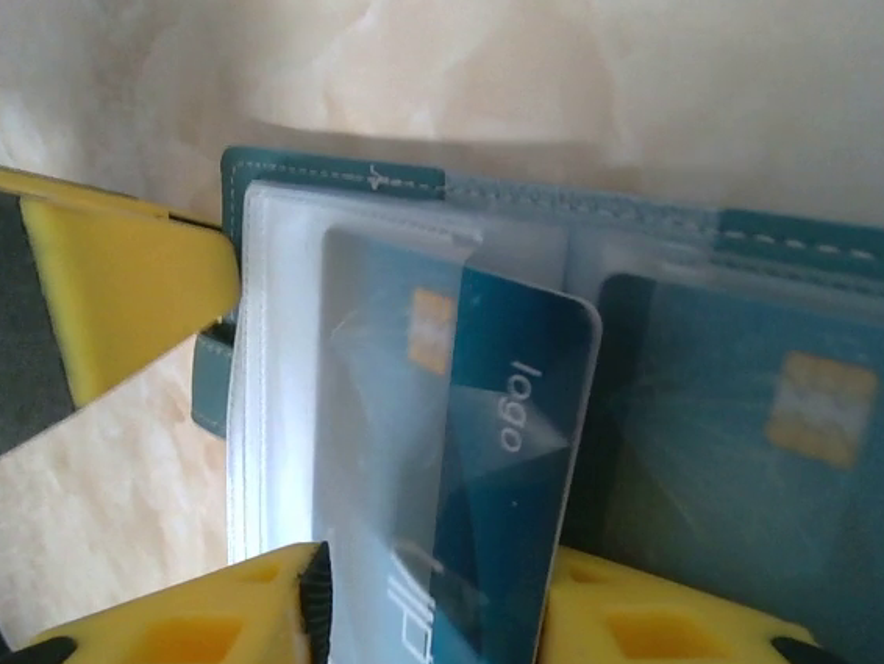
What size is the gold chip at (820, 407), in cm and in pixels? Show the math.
Physical size ≈ 1.1 cm
Opposite edges: (807, 456), (833, 361)
Size in the image = √((833 − 807)² + (456 − 361)²) = 98 px
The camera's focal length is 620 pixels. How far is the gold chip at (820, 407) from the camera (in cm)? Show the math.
Depth = focal length × physical size ÷ size in the image = 620 × 1.1 ÷ 98 = 7.0 cm
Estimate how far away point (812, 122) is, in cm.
6.8
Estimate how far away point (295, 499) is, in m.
0.122
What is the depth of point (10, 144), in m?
0.234
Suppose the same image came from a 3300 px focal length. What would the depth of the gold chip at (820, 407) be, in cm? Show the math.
Depth = focal length × physical size ÷ size in the image = 3300 × 1.1 ÷ 98 = 37.0 cm
